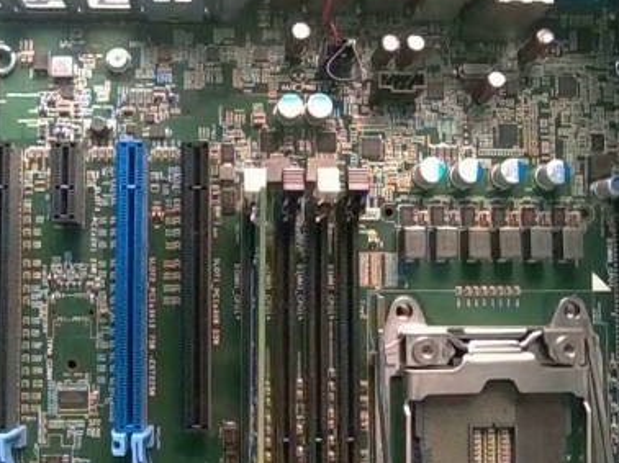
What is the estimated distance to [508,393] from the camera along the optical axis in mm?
215

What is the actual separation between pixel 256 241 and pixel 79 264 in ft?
0.190

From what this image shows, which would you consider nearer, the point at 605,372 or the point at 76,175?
the point at 76,175

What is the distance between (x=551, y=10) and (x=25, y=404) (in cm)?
22.1

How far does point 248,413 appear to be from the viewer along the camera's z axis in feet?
0.668

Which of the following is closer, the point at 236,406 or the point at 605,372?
the point at 236,406

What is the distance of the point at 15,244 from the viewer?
0.647ft

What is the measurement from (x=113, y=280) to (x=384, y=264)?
0.089 m

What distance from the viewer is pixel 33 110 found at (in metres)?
0.207

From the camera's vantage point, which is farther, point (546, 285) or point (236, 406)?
point (546, 285)

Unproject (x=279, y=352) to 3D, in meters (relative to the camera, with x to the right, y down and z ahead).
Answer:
(-0.010, 0.039, 0.208)

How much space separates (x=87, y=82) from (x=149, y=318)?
8.1 cm

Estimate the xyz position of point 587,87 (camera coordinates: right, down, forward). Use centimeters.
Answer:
(9.4, -4.9, 23.7)

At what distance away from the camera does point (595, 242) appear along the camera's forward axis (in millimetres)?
230

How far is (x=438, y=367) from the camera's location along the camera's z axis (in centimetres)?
21.2

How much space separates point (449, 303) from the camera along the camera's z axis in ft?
0.720

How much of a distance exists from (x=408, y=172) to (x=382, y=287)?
39 mm

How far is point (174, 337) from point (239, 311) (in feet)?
0.075

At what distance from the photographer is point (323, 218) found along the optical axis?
211mm

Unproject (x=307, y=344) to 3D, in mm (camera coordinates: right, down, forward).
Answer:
(-1, 37, 209)

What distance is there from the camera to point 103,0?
0.202m
